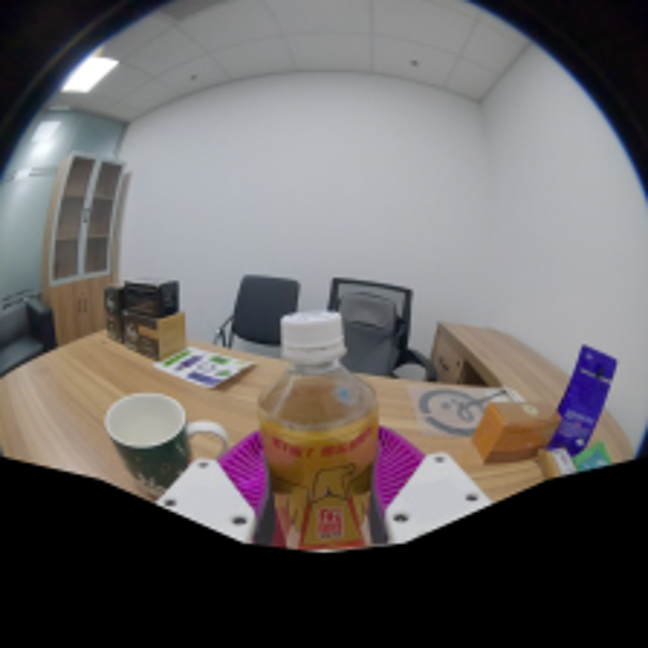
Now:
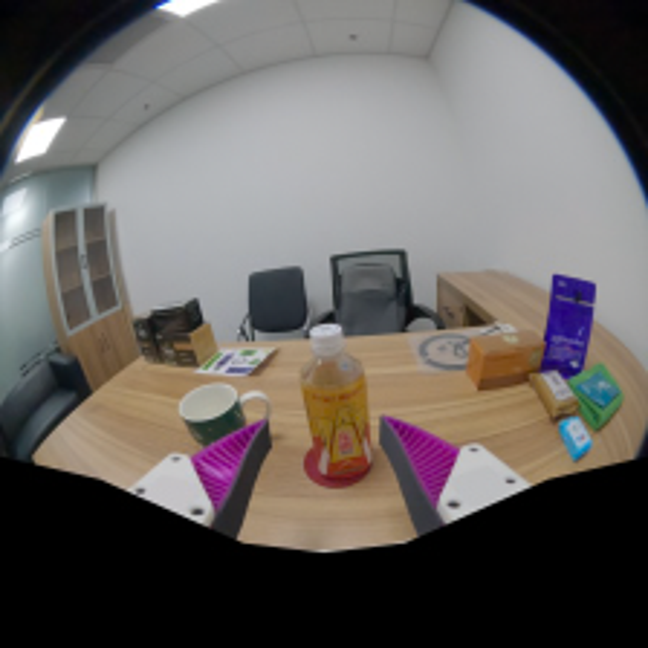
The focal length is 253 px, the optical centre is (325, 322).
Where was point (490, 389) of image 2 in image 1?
[496, 463]
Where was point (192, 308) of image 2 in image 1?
[168, 291]
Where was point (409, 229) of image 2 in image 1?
[418, 270]
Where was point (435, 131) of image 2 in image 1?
[468, 176]
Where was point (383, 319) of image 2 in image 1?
[374, 357]
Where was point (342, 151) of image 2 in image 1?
[371, 174]
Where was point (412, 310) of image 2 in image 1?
[404, 354]
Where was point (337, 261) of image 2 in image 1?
[338, 285]
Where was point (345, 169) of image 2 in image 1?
[369, 193]
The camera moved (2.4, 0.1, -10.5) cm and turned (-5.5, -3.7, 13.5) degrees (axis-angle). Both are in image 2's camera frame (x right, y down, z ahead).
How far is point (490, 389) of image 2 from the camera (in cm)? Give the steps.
In image 1: (496, 463)
Lens distortion: too large to triangulate
Depth by eye: about 37.3 cm
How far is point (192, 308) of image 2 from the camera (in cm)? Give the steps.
In image 1: (168, 291)
Lens distortion: too large to triangulate
Depth by eye: about 58.5 cm
